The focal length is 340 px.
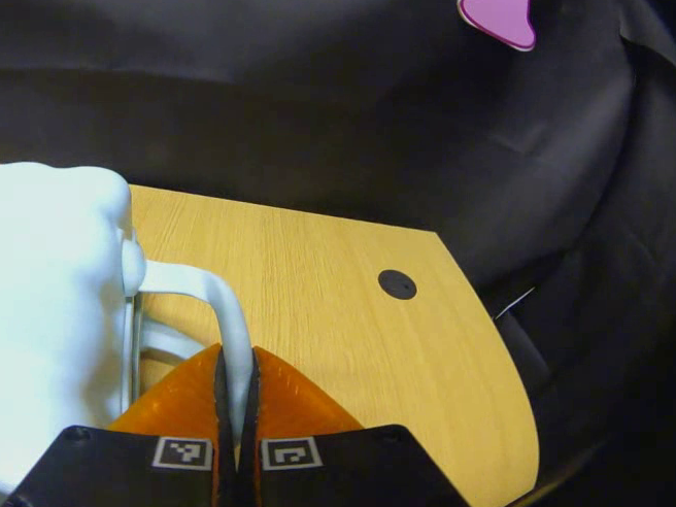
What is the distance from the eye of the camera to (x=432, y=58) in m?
0.33

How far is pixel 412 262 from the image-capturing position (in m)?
0.48

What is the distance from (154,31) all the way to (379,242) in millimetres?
440

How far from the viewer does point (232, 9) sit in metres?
0.24

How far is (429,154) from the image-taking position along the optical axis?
1.406ft

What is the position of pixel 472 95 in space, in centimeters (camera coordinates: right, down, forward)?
(20.0, -22.5, 37.0)

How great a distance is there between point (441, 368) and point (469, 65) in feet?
1.38

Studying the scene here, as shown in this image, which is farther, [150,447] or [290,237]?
[290,237]

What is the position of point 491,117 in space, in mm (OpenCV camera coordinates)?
(236, -202, 398)

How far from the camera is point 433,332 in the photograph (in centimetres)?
40.1

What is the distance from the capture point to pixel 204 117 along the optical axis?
33.4 centimetres

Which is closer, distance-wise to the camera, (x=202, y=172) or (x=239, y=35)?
(x=239, y=35)

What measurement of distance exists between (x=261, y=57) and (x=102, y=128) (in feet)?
0.76

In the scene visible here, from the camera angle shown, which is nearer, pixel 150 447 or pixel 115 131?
pixel 150 447

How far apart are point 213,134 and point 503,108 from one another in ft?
1.35

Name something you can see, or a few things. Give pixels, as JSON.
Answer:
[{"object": "wooden table", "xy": [328, 322]}]

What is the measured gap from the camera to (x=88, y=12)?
0.19m

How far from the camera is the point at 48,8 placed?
0.16 m
